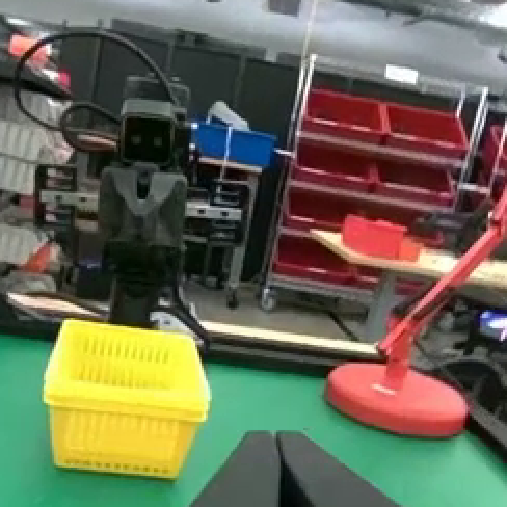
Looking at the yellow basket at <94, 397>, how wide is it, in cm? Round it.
11cm.

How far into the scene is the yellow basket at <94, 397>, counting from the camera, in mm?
448mm.

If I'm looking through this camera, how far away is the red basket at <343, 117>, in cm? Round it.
404cm.

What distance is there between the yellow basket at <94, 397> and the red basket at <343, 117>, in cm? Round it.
396cm.

